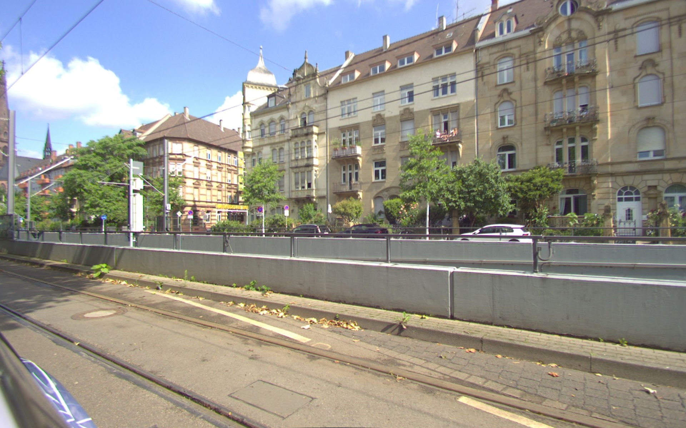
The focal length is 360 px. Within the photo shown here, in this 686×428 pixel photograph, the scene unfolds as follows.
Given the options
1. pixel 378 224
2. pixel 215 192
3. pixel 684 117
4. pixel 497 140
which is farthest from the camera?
pixel 215 192

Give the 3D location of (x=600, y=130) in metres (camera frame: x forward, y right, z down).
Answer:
(25.46, 18.76, -5.72)

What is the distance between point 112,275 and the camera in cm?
1009

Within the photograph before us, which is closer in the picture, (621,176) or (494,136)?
(621,176)

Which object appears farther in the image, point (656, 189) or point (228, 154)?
point (228, 154)

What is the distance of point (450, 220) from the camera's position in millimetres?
29924

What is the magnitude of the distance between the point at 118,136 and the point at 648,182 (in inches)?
3070

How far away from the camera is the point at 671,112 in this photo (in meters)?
23.5

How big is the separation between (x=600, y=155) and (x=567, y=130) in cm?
279

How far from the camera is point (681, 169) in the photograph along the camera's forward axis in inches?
907

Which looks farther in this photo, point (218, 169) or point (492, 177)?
point (218, 169)

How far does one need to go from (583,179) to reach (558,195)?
6.27ft

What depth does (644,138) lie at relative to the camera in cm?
2432

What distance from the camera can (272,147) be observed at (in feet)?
148

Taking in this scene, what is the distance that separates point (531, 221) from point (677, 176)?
29.0 feet

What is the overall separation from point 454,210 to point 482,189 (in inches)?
104

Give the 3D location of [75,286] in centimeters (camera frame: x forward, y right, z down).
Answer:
(914, -671, 185)

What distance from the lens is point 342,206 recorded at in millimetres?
32078

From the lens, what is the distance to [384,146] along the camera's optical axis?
3569 cm

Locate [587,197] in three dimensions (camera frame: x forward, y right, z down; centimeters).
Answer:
(2602, 1826, -107)

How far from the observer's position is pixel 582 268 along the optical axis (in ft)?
34.2

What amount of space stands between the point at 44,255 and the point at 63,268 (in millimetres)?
2945

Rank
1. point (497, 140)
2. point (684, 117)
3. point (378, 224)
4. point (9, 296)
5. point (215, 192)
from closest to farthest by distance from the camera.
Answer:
1. point (9, 296)
2. point (684, 117)
3. point (497, 140)
4. point (378, 224)
5. point (215, 192)
